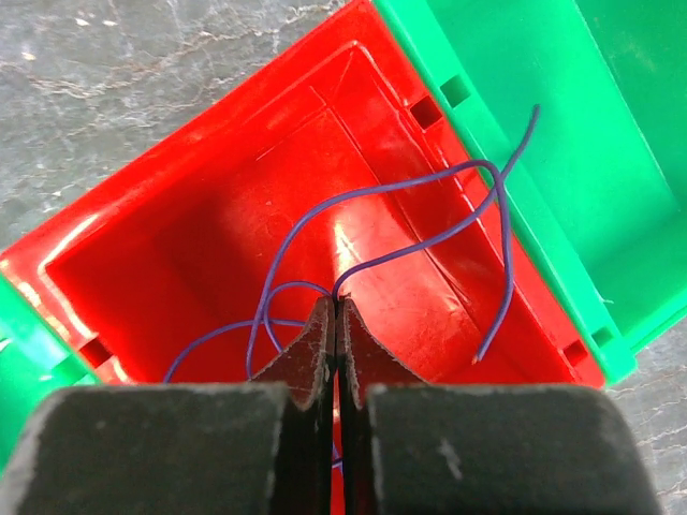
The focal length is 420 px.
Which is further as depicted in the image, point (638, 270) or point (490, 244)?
point (638, 270)

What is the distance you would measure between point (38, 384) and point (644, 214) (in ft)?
0.856

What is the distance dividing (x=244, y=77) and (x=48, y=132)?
85 mm

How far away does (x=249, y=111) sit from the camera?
10.9cm

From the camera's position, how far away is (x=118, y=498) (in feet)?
0.096

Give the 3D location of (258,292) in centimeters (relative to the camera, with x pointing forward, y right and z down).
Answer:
(19.2, -3.8, 1.6)

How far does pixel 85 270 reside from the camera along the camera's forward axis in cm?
11.6

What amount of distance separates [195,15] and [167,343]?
5.32 inches

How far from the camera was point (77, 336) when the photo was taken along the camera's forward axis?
0.112 meters

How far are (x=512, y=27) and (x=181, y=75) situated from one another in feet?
0.487

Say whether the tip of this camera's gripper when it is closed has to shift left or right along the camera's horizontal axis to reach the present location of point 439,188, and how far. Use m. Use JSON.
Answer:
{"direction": "right", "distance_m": 0.033}

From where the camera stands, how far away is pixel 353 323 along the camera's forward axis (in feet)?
0.386

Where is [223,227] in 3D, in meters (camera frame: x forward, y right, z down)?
(0.185, -0.052, -0.013)

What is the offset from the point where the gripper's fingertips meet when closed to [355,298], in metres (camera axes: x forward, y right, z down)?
(0.049, 0.009, 0.001)

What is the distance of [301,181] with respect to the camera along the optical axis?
0.612 ft

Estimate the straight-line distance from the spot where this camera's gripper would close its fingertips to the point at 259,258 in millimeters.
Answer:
56

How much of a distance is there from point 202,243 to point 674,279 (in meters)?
0.207

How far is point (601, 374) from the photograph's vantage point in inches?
5.30

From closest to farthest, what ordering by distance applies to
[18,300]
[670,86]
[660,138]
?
[18,300], [670,86], [660,138]

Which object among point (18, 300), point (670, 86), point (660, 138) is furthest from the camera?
point (660, 138)

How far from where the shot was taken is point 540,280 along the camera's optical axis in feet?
0.416

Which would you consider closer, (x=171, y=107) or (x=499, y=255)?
(x=499, y=255)

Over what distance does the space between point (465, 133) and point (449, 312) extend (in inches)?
4.31

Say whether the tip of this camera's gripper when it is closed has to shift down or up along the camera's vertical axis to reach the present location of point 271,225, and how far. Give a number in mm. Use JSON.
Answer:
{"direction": "up", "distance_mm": 33}

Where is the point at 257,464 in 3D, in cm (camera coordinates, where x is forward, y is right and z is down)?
(3.1, -0.6, 1.5)

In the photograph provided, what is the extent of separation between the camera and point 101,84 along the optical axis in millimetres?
174
